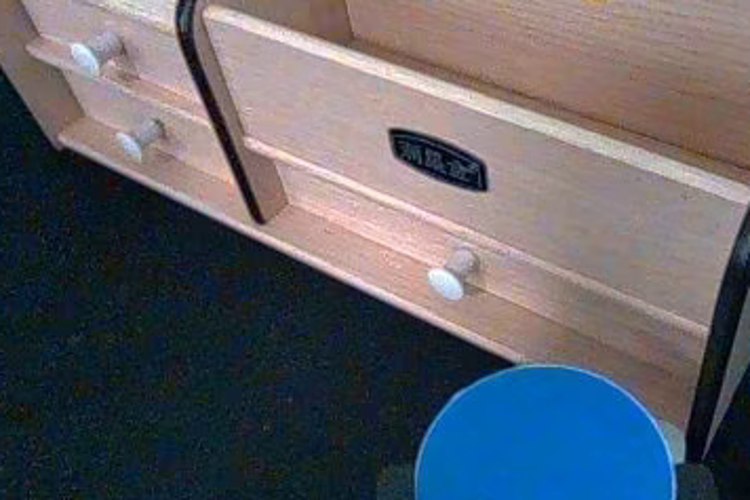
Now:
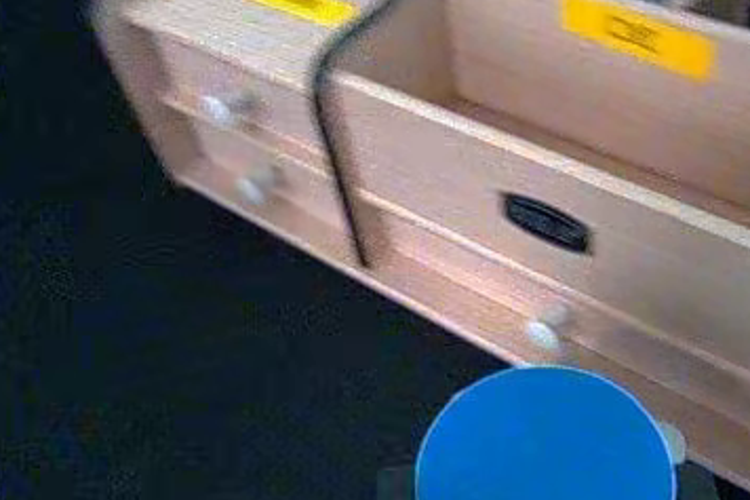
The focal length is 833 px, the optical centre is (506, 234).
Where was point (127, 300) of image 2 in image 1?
[2, 272]
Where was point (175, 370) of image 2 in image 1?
[56, 343]
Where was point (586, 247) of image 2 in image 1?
[487, 186]
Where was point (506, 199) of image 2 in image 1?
[401, 138]
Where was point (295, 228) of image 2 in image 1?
[183, 186]
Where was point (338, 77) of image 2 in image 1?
[212, 13]
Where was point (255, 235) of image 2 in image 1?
[143, 195]
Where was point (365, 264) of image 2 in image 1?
[259, 220]
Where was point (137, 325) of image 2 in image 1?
[14, 298]
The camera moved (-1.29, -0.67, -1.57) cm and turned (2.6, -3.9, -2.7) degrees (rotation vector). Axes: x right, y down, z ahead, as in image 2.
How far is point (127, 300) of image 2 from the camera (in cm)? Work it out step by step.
Match in image 1: (2, 272)
Lens distortion: small
Corrected for the turn = (2, 272) rotated by (-2.6, 3.9, 2.7) degrees = (73, 286)
Parallax in x = 73 - 127 = -54 px
Pixels from centre = 73 - 506 = -433 px
Depth = (focal length * move right - pixels from centre * move ahead) / parallax = (833 * (-1.29) - (-433) * (-1.57)) / (-54) = (-1074.57 - 679.81) / (-54) = -1754.38 / (-54) = 32.5 cm
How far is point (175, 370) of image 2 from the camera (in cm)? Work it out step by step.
Match in image 1: (56, 343)
Lens distortion: small
Corrected for the turn = (56, 343) rotated by (-2.6, 3.9, 2.7) degrees = (119, 358)
Parallax in x = 119 - 175 = -56 px
Pixels from centre = 119 - 506 = -387 px
Depth = (focal length * move right - pixels from centre * move ahead) / parallax = (833 * (-1.29) - (-387) * (-1.57)) / (-56) = (-1074.57 - 607.59) / (-56) = -1682.16 / (-56) = 30.0 cm
